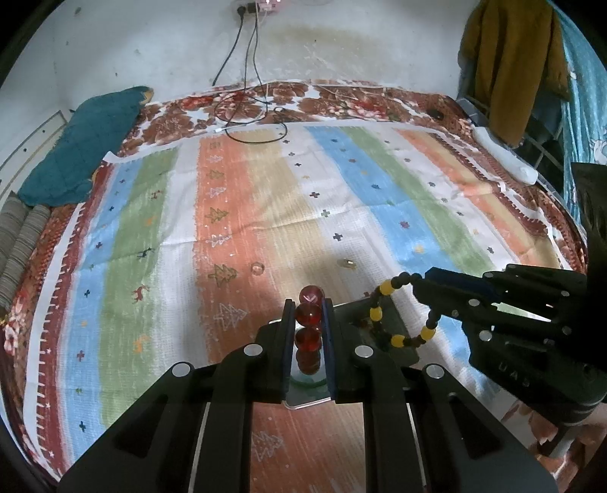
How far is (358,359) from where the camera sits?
71mm

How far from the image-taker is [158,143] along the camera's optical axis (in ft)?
1.844

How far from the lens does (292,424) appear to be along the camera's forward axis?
0.201 meters

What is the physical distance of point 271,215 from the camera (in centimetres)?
40.1

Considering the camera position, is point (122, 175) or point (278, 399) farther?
point (122, 175)

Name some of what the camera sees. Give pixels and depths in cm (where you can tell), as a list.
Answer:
- red bead bracelet (308, 331)
- teal cushion (84, 152)
- floral bedspread (243, 102): 71.7 cm
- striped cloth (266, 212): 40.4 cm
- black cable (258, 142)

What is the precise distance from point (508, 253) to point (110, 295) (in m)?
0.793

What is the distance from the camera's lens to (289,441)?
18.6cm

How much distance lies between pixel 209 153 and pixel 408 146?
59.5 cm

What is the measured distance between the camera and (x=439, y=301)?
125 millimetres

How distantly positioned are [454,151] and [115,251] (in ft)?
3.467

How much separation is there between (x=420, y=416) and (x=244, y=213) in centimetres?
39.4

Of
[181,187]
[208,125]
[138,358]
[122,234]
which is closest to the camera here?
[138,358]

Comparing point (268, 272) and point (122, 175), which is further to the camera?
point (122, 175)

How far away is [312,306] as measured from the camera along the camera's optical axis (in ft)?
0.391

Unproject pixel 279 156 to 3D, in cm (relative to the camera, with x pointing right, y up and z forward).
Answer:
(-6.7, 22.7, 52.6)

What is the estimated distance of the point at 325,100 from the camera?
776 millimetres

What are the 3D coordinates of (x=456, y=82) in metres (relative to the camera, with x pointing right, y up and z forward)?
(0.885, 0.994, 0.893)
